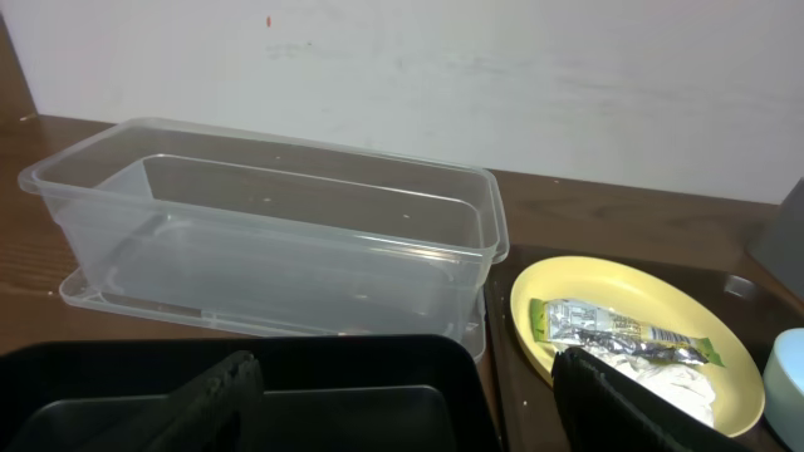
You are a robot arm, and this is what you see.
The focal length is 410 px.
The distance from the fingertips to the white bowl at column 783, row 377 is 31.5cm.
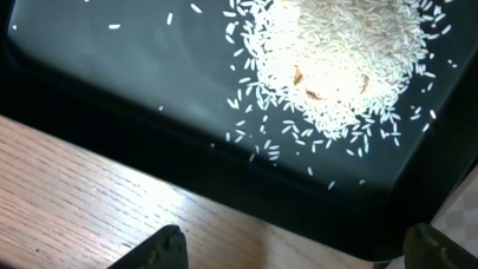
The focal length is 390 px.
The distance from the fingertips to the black tray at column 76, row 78 is 18.6cm.
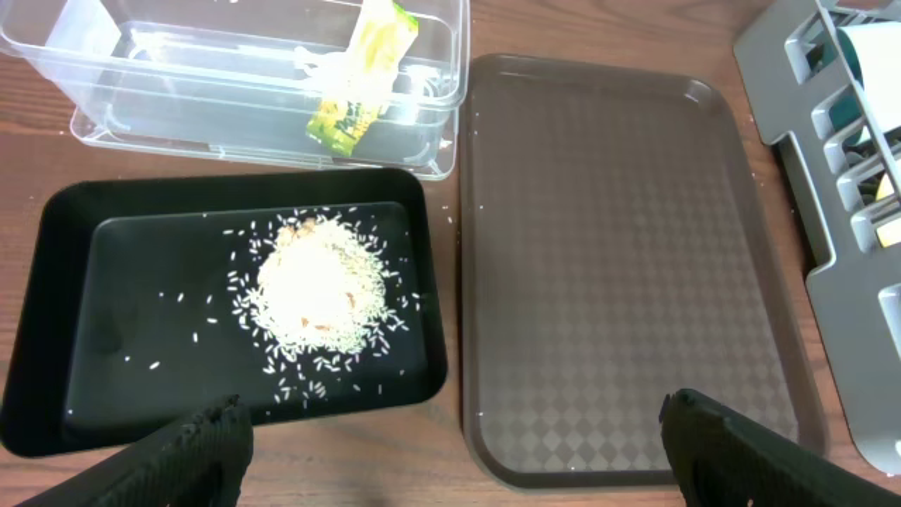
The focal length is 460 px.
The distance from the fingertips to the dark brown serving tray at column 627, row 307 is 33.9cm.
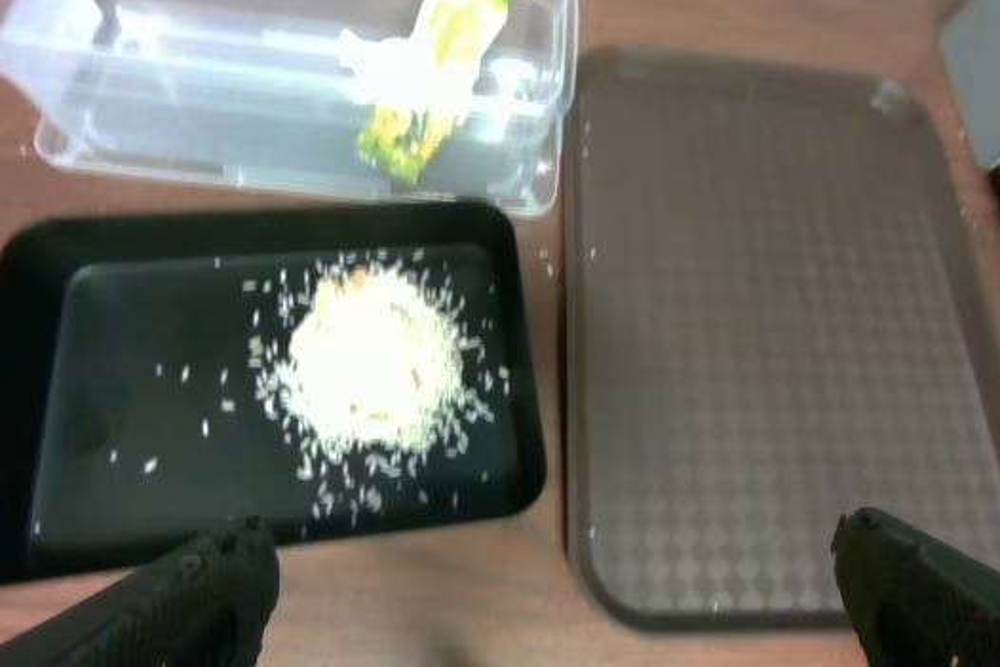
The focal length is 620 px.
The distance from the fingertips to the black tray at column 118, row 299 is 36.4cm.
